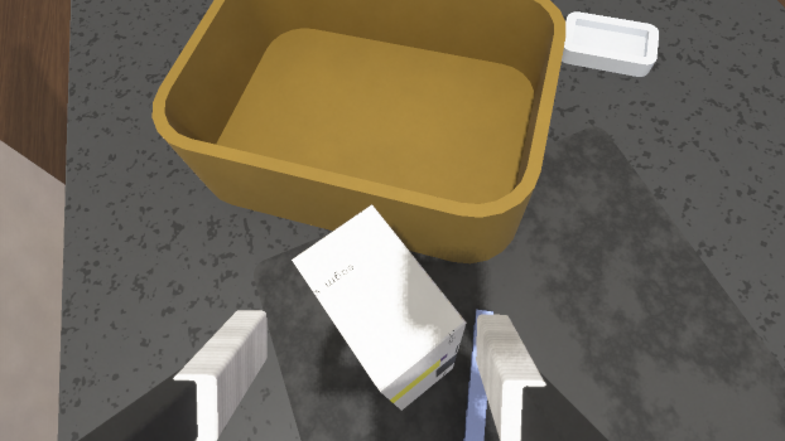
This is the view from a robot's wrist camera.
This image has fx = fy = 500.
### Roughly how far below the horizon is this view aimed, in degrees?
67

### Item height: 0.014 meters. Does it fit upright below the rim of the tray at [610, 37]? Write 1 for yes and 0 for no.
0

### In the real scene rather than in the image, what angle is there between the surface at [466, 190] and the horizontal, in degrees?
0

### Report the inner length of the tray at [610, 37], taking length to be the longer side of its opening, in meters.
0.063

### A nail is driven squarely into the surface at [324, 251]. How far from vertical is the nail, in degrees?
0

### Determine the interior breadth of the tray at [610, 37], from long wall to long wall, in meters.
0.031

